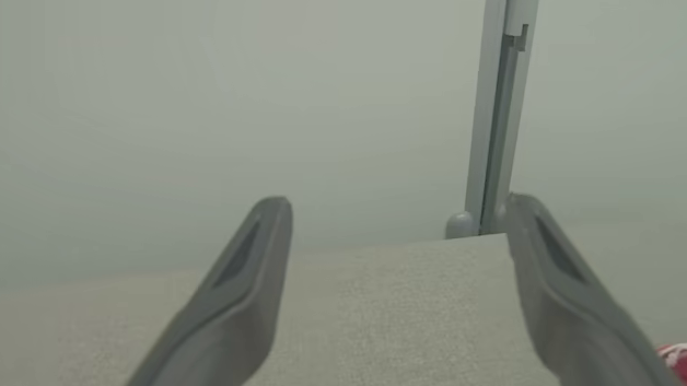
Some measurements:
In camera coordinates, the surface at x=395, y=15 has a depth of 0.622 meters.
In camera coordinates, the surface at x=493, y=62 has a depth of 0.673 meters.
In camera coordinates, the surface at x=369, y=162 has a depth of 0.696 meters.
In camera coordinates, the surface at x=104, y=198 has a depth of 0.652 meters.
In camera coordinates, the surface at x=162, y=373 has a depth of 0.069 meters.
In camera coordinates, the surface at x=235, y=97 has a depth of 0.631 meters.
